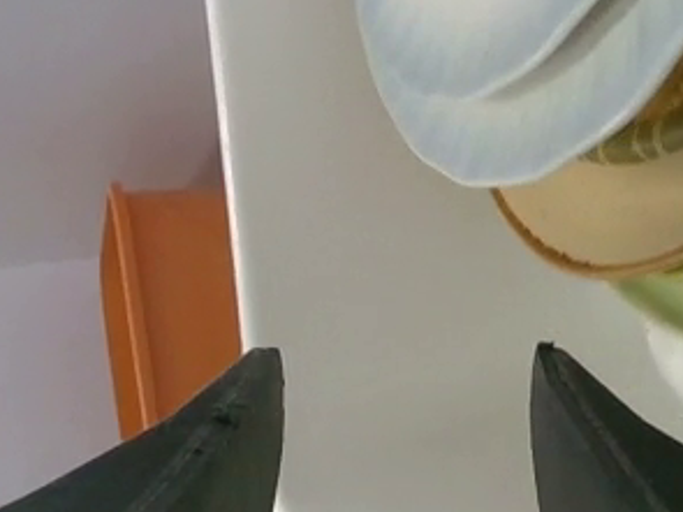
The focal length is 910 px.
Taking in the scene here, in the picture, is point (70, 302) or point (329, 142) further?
point (70, 302)

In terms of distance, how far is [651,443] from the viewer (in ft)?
0.32

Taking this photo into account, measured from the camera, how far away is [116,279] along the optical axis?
3.389 feet

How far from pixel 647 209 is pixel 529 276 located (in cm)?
11.7

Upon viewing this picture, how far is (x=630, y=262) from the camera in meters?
0.20

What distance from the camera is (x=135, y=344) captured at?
0.70 meters

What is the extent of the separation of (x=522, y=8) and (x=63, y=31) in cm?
55.1

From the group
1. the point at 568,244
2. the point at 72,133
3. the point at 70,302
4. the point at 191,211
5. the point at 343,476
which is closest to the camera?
the point at 568,244

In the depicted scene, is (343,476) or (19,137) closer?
(343,476)

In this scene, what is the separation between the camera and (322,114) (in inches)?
11.56

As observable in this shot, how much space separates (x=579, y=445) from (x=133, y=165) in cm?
83.5

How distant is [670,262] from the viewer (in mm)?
189

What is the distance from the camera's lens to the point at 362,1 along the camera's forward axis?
255 millimetres

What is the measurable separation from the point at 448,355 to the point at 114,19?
1.482ft

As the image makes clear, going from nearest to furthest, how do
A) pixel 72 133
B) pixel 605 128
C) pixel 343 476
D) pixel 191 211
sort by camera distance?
pixel 605 128
pixel 343 476
pixel 191 211
pixel 72 133

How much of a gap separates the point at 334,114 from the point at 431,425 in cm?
10.6

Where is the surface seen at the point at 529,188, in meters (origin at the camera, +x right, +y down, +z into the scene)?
(0.051, -0.018, 0.242)

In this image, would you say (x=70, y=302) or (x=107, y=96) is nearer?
(x=107, y=96)

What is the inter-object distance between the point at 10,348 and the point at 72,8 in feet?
1.82

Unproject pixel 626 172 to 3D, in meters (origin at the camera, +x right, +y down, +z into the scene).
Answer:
(0.066, -0.019, 0.205)

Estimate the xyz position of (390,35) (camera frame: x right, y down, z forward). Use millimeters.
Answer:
(13, -57, 237)

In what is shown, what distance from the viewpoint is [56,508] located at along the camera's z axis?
8.4 cm

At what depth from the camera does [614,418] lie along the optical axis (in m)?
0.11
